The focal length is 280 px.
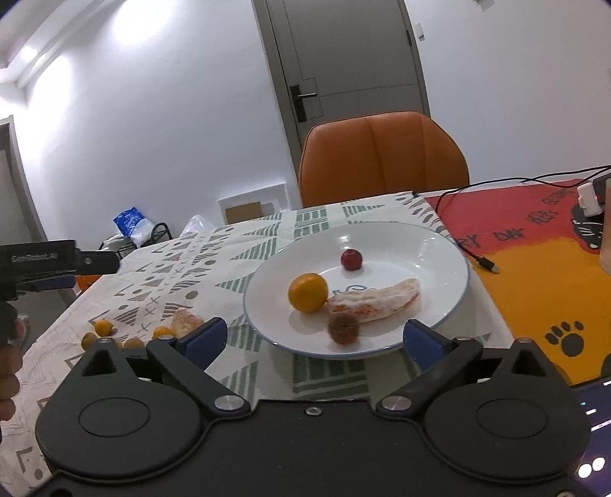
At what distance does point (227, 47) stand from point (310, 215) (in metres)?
1.534

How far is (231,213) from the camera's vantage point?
1786mm

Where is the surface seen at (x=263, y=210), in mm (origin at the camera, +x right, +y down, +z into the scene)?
(-319, -268, 1789)

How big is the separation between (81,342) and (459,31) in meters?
1.497

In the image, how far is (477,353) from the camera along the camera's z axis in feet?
0.243

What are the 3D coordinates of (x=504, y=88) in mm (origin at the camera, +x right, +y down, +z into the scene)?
(673, -576, 714)

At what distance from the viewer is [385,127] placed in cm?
75.7

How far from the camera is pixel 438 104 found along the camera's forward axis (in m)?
1.334

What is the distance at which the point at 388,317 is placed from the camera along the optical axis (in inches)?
9.30

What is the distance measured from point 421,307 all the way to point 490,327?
0.214 feet

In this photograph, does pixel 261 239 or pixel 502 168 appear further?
pixel 502 168

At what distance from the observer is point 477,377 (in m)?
0.075

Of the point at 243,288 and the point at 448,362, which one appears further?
the point at 243,288

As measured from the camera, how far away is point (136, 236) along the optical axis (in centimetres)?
168.7

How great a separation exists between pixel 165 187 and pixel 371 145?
5.156 ft

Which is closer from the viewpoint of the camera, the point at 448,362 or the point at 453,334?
the point at 448,362

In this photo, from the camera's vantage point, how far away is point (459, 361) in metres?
0.072

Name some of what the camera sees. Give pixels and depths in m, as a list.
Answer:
- white plate [438, 244]: 0.269 m
- peeled segment [376, 300]: 0.229 m
- red fruit [351, 259]: 0.313 m
- brown fruit [343, 327]: 0.219 m
